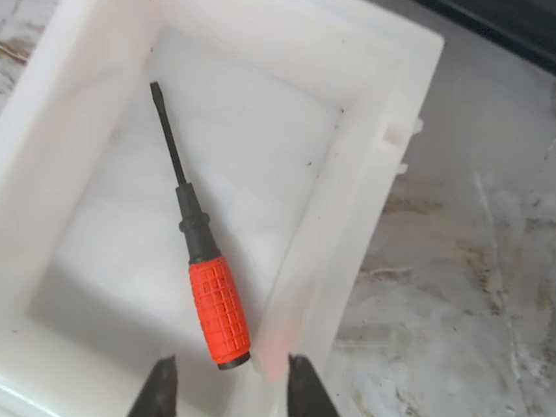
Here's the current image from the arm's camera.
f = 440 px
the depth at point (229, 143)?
0.208 metres
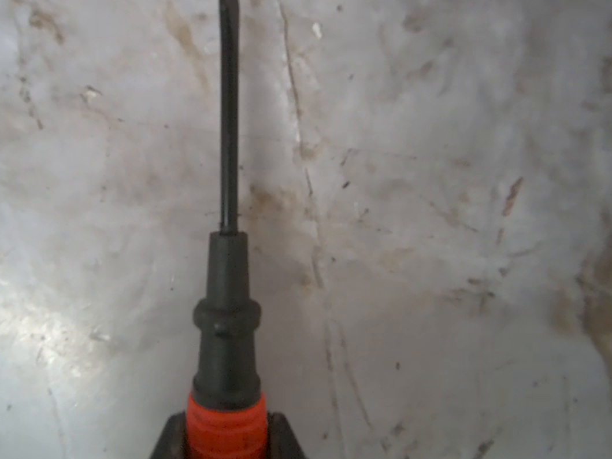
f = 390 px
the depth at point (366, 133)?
0.096 metres
